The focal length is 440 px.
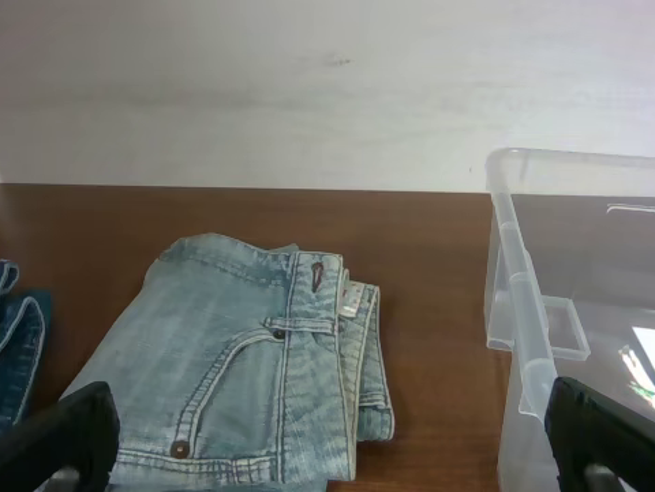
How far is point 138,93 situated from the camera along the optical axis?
0.60 meters

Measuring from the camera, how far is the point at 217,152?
0.63 m

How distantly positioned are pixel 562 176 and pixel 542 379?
9.99 inches

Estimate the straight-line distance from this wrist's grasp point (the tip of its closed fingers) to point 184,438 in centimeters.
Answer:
17.3

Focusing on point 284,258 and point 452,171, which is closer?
point 284,258

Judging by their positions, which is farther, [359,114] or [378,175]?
[378,175]

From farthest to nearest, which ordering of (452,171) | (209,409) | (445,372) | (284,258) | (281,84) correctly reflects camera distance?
(452,171), (281,84), (284,258), (445,372), (209,409)

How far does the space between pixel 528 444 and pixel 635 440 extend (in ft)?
0.50

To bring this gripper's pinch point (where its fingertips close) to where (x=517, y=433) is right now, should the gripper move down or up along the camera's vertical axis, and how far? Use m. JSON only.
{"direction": "down", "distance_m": 0.060}

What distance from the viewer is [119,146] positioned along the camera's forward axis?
0.64 meters

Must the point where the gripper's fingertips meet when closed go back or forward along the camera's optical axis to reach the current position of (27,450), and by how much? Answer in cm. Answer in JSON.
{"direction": "back", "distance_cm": 2.6}

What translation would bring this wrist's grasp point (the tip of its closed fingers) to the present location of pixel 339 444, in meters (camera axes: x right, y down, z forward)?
(0.005, 0.071, 0.139)

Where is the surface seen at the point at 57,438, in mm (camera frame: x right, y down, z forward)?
(-46, 33, 76)

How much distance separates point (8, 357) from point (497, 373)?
13.60 inches

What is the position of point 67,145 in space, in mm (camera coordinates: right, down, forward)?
(-375, -145, 642)

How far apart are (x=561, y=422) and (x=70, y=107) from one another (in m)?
0.70

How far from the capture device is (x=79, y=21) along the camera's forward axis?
0.56m

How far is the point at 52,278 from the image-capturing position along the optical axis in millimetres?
450

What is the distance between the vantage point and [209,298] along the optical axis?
343mm

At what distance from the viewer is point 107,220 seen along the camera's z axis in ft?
1.85

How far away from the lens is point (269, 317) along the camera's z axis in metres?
0.33

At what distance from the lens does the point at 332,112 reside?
58.5 centimetres

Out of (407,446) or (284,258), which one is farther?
(284,258)

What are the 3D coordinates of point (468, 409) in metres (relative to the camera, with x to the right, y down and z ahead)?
(0.097, 0.112, 0.301)

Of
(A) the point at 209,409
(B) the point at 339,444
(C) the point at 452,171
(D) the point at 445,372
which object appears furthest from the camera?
(C) the point at 452,171

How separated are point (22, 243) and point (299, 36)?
16.08 inches

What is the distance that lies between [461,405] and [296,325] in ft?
0.42
